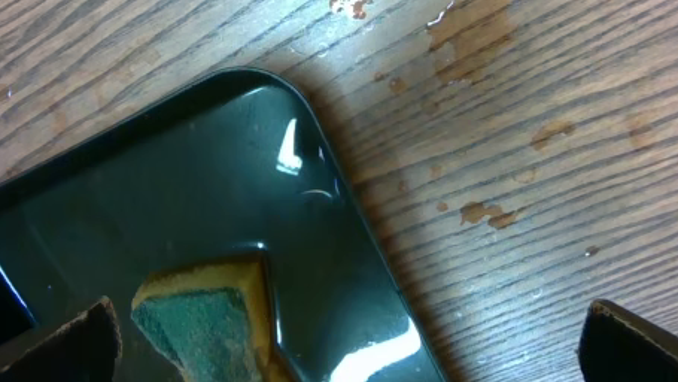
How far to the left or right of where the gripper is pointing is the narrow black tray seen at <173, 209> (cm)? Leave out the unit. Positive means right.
-7.8

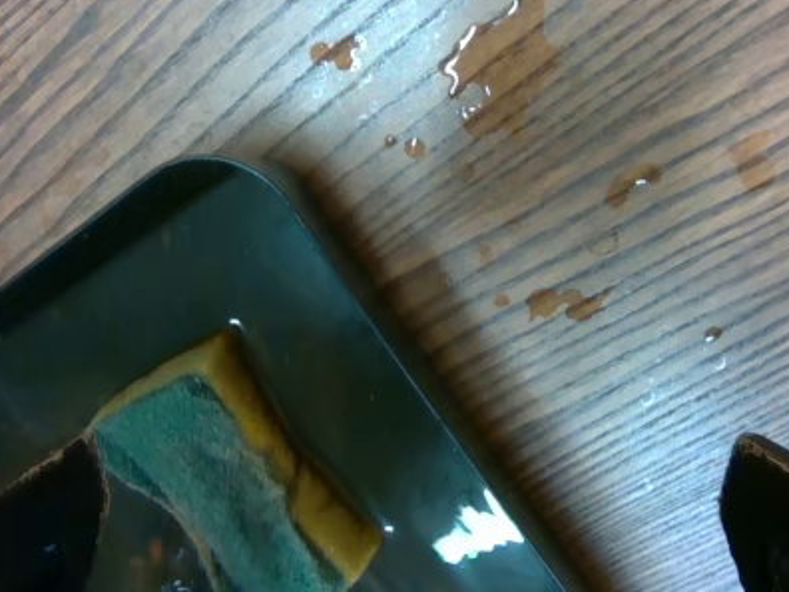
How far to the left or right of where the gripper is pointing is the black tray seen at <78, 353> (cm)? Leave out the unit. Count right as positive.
-11.7

